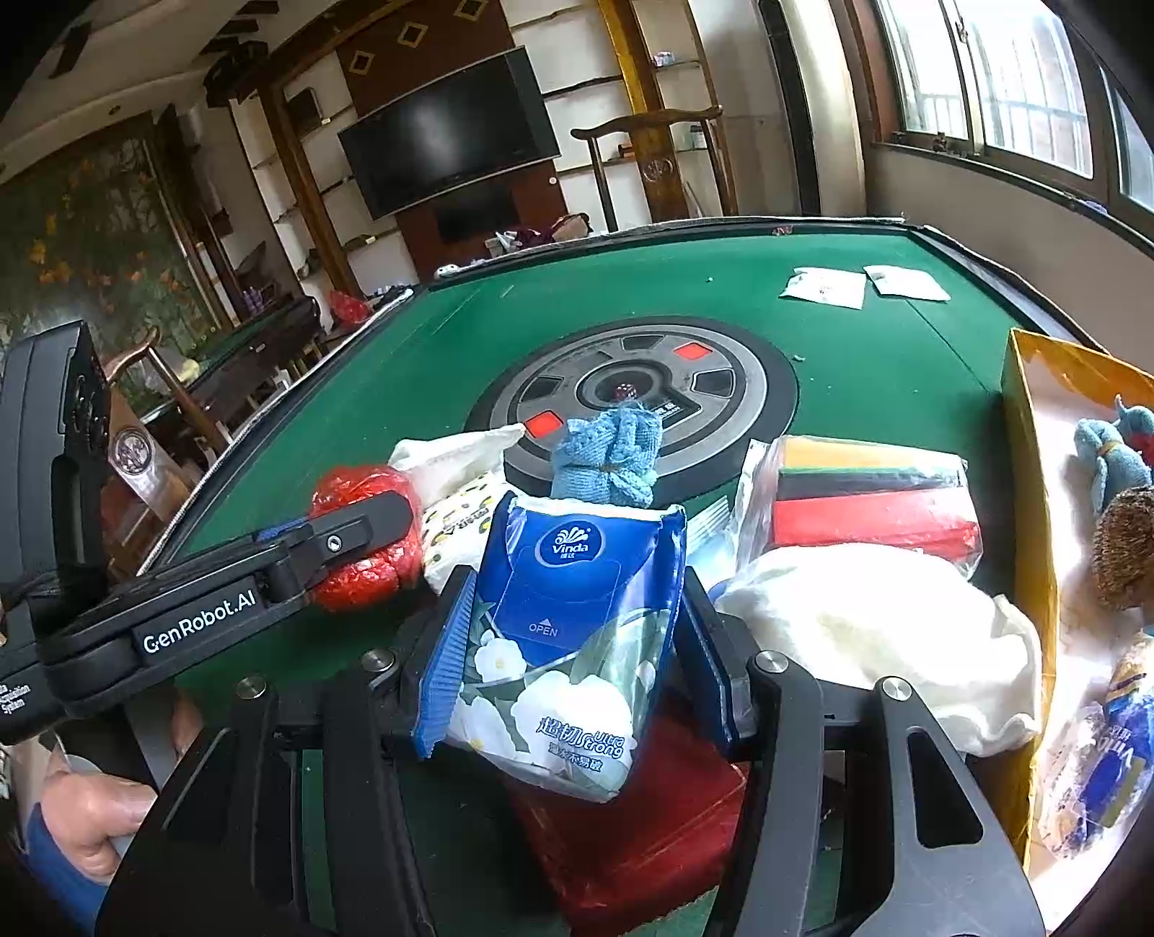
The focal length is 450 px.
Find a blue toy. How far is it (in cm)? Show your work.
Position in the image: (603, 463)
Edges: (557, 446), (656, 456)
Size in pixels = sqrt((656 - 557)^2 + (456 - 446)^2) = 100 px
True size ≈ 4.5 cm
Depth = focal length * true size / size in pixels = 450 * 4.5 / 100 = 20.2 cm
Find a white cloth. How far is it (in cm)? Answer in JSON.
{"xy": [859, 613], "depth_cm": 8.9}
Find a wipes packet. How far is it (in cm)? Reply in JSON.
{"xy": [578, 587], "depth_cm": 10.2}
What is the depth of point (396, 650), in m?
0.08
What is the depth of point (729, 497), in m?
0.20
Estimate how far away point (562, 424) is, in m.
0.28
